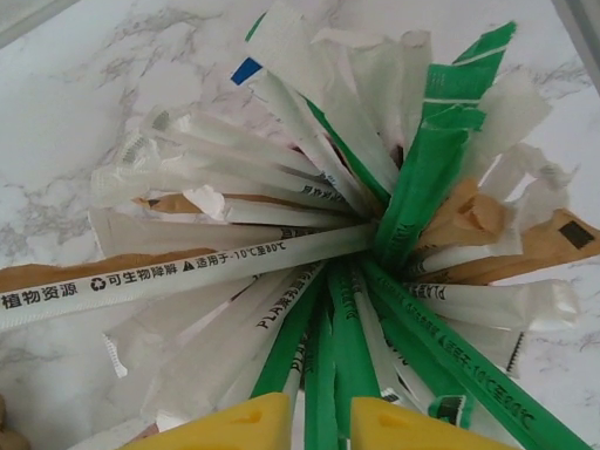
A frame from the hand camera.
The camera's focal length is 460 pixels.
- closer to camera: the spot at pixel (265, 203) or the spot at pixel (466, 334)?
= spot at pixel (466, 334)
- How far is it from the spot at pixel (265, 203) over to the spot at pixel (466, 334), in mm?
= 84
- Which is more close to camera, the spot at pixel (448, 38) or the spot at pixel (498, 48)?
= spot at pixel (498, 48)
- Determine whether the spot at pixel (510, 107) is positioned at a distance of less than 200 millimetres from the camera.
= Yes
